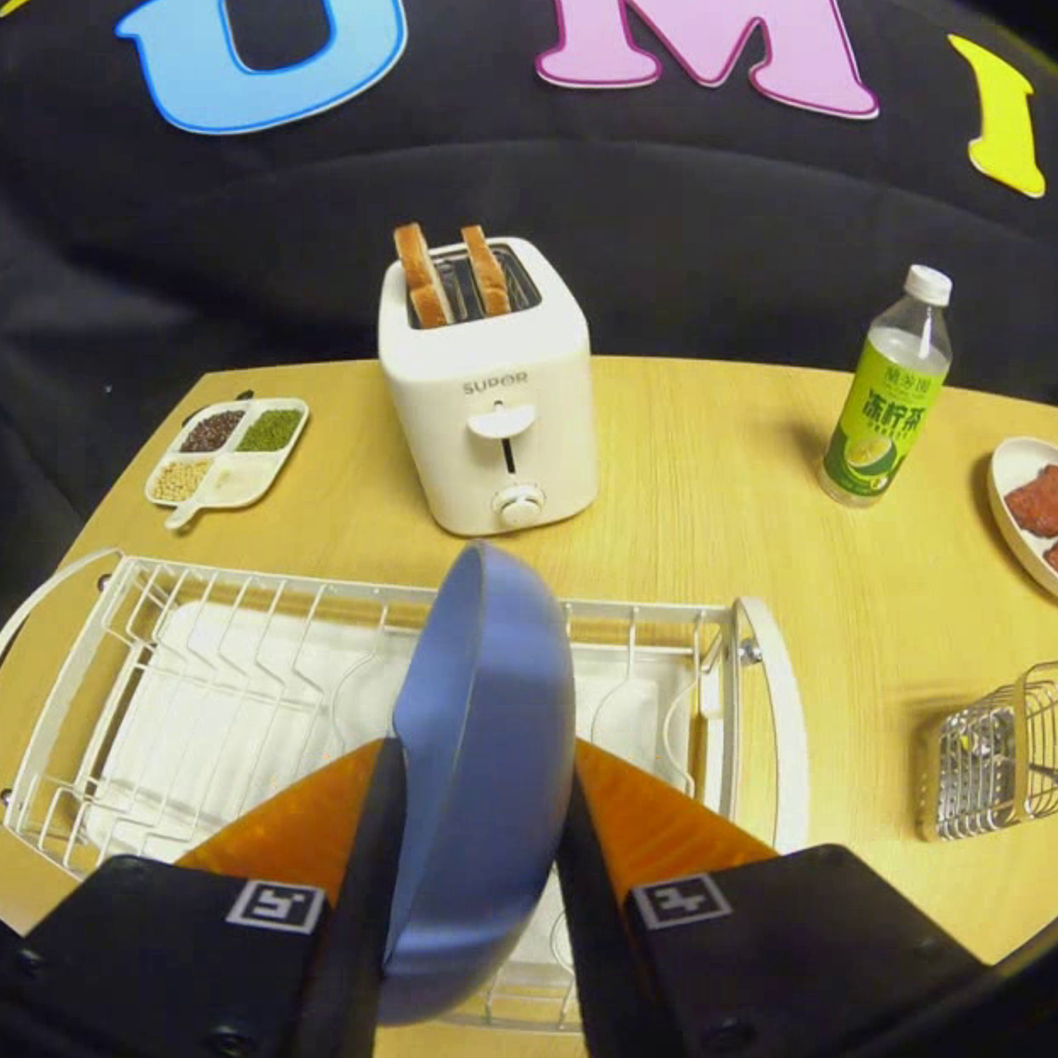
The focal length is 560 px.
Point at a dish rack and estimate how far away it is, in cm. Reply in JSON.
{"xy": [228, 681], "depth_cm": 34.4}
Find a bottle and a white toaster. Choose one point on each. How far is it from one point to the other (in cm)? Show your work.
Bottle: at (899, 376), depth: about 27.1 cm
White toaster: at (491, 379), depth: about 28.9 cm
Offset in the image plane: about 26.5 cm
Depth offset = 28.9 - 27.1 = 1.8 cm
Straight-line distance = sqrt(offset in the image plane^2 + depth offset^2) = sqrt(26.5^2 + 1.8^2) = 26.6 cm
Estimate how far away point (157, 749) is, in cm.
31.6
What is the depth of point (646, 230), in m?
0.46
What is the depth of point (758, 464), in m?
0.42
